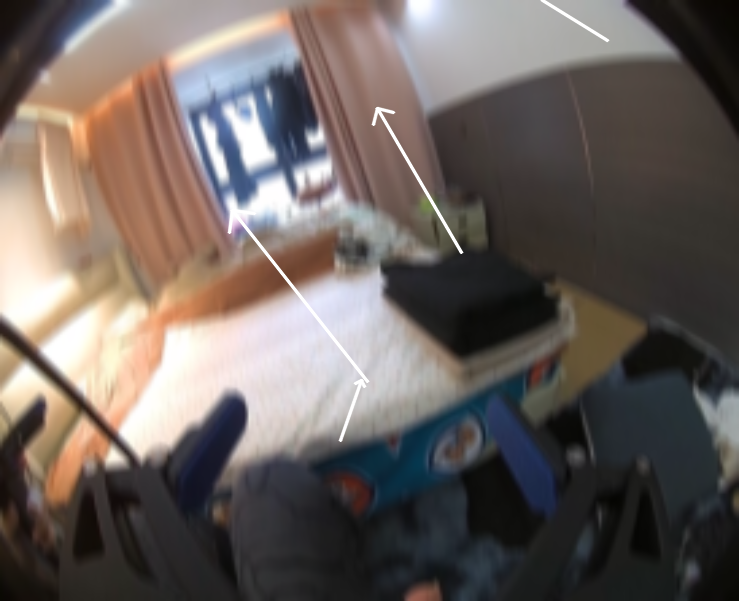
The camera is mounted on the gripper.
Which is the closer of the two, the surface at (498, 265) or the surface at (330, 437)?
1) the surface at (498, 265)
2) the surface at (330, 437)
2
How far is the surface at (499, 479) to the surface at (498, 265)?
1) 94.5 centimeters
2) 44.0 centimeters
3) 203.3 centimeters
2
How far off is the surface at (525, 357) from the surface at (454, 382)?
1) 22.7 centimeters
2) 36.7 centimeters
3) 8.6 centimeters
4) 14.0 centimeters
4
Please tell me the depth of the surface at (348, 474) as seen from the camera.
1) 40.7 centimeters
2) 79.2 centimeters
1
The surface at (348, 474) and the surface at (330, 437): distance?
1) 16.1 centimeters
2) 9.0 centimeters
2
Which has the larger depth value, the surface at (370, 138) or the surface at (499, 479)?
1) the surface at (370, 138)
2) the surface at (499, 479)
1
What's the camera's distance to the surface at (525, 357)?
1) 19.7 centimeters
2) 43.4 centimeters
2
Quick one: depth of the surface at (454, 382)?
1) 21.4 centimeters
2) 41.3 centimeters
2
